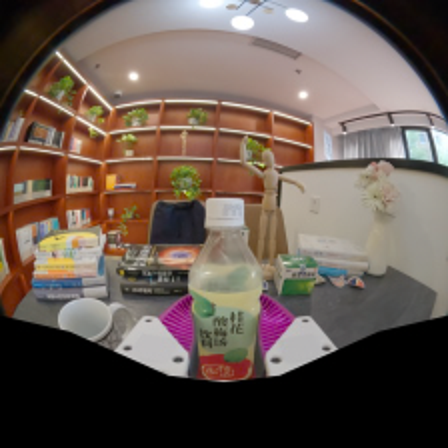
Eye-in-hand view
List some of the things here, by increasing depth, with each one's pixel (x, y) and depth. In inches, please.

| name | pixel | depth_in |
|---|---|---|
| book | [147, 289] | 13.0 |
| green and white box | [295, 275] | 13.8 |
| wooden mannequin figure | [271, 179] | 16.2 |
| book | [309, 245] | 18.9 |
| green potted plant | [139, 117] | 74.1 |
| green potted plant | [127, 141] | 77.0 |
| wooden bookshelf | [111, 161] | 78.9 |
| green potted plant | [197, 117] | 80.7 |
| green potted plant | [187, 181] | 82.9 |
| green potted plant | [255, 149] | 86.4 |
| green potted plant | [129, 213] | 87.6 |

